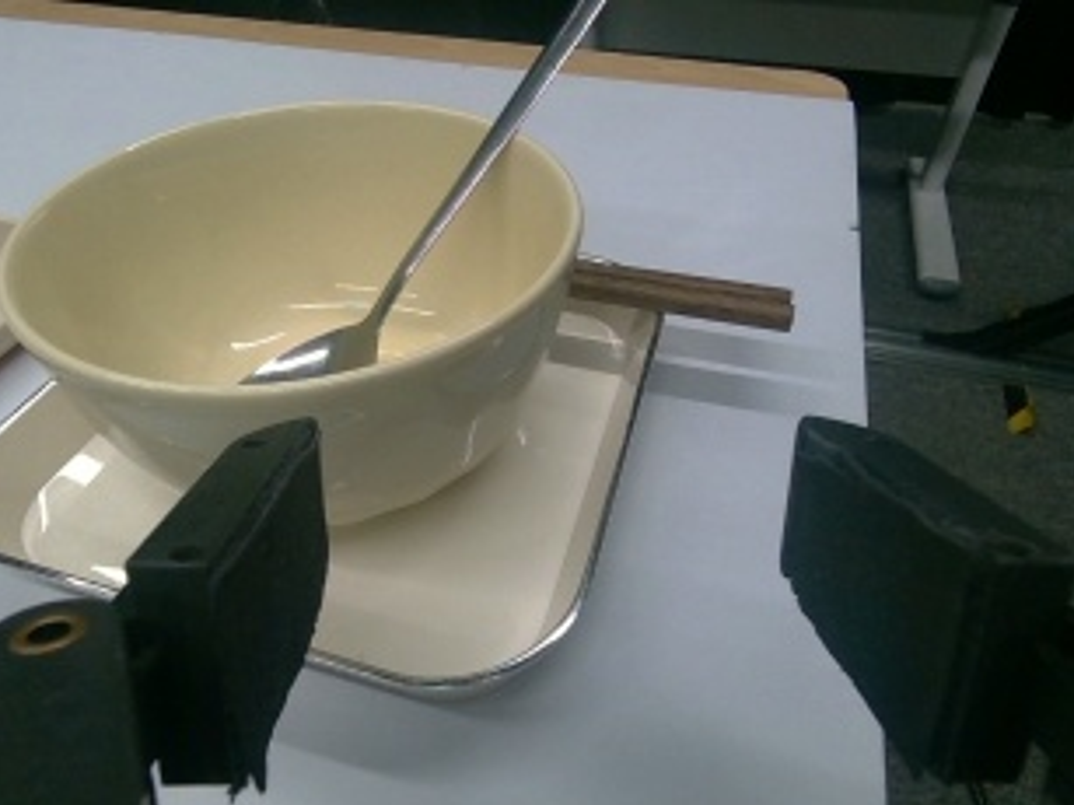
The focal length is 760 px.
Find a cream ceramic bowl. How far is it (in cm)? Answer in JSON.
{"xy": [218, 243], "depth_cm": 20.7}
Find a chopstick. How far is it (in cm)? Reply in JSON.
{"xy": [729, 302], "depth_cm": 21.1}
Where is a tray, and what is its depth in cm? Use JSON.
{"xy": [460, 575], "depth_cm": 17.7}
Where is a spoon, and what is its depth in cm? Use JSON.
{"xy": [344, 351], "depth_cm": 19.1}
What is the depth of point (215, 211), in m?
0.204
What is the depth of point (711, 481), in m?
0.198
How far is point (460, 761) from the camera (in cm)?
14.7
